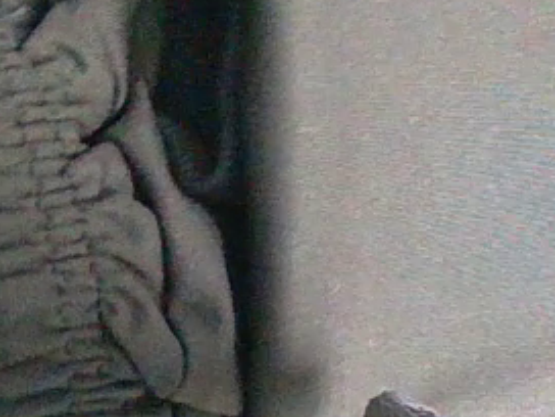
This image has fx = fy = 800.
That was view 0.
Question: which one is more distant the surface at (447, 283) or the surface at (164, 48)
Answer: the surface at (447, 283)

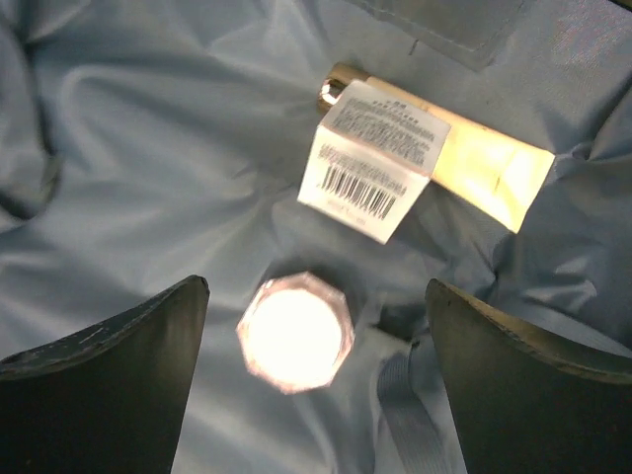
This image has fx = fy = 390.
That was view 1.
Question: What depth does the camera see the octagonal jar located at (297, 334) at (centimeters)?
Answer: 21.9 centimetres

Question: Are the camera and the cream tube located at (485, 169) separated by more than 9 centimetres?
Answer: yes

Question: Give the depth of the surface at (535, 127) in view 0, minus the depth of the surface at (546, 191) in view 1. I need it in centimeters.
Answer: -3.8 centimetres

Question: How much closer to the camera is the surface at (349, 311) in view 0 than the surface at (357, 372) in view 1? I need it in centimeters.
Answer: 8.7 centimetres

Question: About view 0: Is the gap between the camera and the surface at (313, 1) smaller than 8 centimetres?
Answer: no

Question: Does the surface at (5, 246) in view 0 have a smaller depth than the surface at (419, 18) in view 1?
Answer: yes

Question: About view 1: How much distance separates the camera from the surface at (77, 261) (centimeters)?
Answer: 25.6 centimetres

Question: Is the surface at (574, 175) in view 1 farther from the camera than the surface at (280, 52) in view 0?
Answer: yes

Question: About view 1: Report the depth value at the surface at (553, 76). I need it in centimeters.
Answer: 19.0 centimetres

